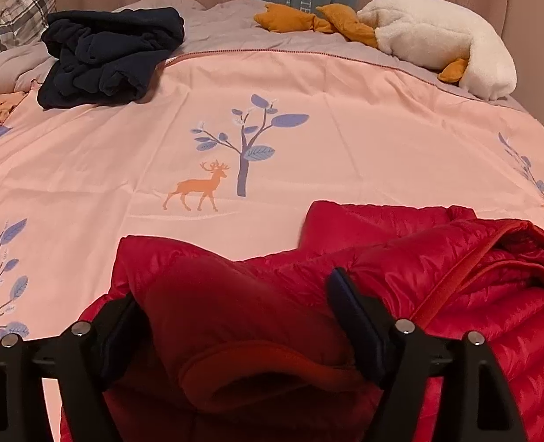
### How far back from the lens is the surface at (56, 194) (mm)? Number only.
244

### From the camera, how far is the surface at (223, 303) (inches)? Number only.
3.3

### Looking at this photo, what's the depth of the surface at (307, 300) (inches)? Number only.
4.8

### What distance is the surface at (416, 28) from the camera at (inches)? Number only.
18.1

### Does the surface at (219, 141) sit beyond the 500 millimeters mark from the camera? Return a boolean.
False

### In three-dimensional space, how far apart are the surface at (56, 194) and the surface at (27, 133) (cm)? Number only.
21.7

